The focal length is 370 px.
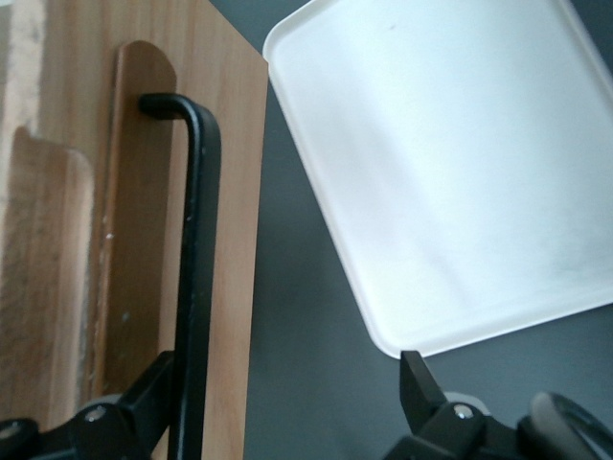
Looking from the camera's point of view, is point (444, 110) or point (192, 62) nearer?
point (192, 62)

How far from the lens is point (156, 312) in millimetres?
156

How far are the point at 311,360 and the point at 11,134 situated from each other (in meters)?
0.34

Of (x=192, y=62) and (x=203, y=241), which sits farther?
(x=192, y=62)

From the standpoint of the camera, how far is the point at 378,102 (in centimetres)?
37.5

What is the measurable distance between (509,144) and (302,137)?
20.3 cm

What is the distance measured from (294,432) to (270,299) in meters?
0.15

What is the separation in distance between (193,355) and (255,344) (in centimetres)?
30.4

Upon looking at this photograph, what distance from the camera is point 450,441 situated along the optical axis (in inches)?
3.27

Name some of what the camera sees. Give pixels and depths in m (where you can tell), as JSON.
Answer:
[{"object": "black wire handle", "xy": [197, 269]}, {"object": "wooden pull strip", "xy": [134, 220], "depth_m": 0.145}]

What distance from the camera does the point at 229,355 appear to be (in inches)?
7.88

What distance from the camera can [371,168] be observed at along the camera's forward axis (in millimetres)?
376

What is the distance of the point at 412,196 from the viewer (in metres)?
0.36

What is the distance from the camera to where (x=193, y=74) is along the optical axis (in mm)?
179

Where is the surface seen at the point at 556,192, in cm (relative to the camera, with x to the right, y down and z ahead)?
(21.5, -3.4, 31.9)

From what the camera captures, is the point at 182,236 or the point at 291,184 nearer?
the point at 182,236

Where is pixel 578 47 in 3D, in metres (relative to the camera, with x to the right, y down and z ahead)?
(0.232, -0.159, 0.317)

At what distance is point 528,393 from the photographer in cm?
32.3
